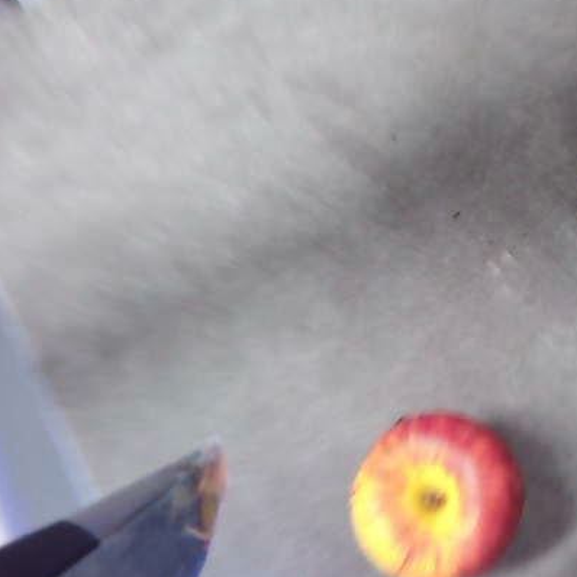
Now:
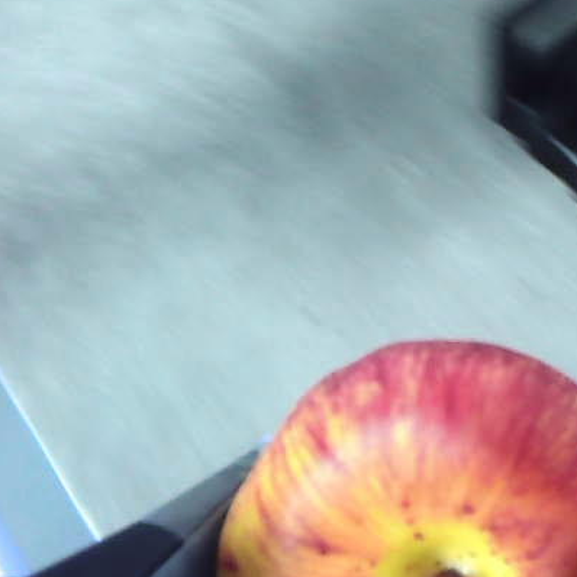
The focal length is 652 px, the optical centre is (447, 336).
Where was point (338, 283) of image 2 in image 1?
[426, 375]
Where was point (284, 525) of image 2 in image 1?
moved
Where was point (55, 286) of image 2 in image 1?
[144, 378]
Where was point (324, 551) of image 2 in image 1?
moved
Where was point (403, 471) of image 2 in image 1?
moved
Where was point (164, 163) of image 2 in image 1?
[254, 255]
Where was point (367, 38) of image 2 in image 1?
[455, 128]
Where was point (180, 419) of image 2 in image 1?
[260, 521]
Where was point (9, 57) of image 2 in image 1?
[112, 156]
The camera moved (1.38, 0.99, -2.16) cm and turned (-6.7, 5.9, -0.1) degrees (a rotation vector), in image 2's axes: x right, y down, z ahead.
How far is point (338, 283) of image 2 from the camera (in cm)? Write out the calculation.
Match in image 1: (426, 375)
Lens distortion: small
Corrected for the turn = (426, 375) rotated by (6.7, -5.9, 0.1) degrees = (358, 299)
Parallax in x = 358 - 338 = 20 px
Pixels from centre = 358 - 447 = -89 px
Depth = (focal length * move right - pixels from centre * move ahead) / parallax = (652 * 1.38 - (-89) * (-2.16)) / 20 = (899.76 - 192.24) / 20 = 707.52 / 20 = 35.4 cm
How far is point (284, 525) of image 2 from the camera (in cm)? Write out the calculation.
Match in image 1: it moved, so can't triangulate
Depth ~ 8.6 cm
